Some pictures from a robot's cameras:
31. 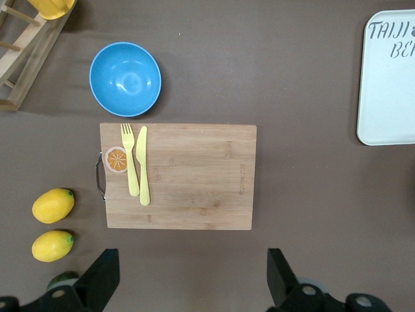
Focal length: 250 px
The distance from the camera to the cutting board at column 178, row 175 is 0.545 metres.
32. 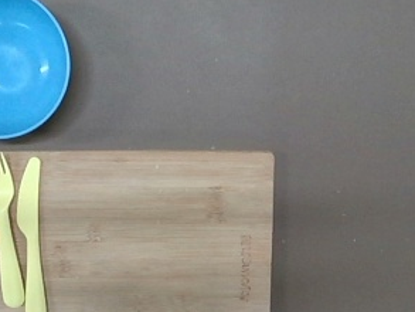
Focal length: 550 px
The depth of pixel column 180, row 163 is 0.540 metres.
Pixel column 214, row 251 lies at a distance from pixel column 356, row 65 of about 0.231 metres.
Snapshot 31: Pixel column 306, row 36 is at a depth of 0.502 metres.
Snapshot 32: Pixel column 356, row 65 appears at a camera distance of 0.554 metres.
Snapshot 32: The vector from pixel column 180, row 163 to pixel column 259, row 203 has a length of 0.088 metres.
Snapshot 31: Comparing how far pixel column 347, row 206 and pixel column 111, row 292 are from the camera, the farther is pixel column 347, row 206.
